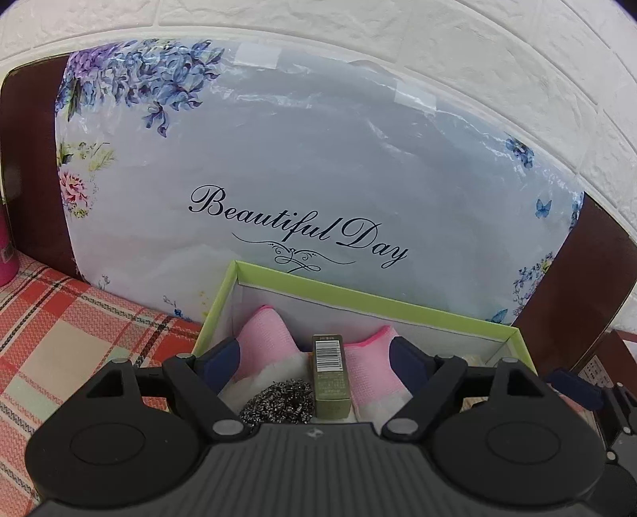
Of pixel (333, 344) and pixel (461, 150), which sits deeper in the scene? Pixel (333, 344).
does pixel (432, 156) exceed 36 cm in distance from the camera No.
dist pixel (88, 344) to pixel (254, 239), in centimetres? Approx. 19.4 cm.
Depth to pixel (312, 95), please. (in centimetres) Approx. 16.8 cm.
Please report the distance between the lens and pixel (88, 344). (in centimetres) Approx. 21.4 cm.
Report the depth value at pixel (493, 132). (in centimetres) Approx. 17.0 cm.
What's the z-distance of pixel (254, 239) from the camera, in centimetres? Approx. 23.0 cm.
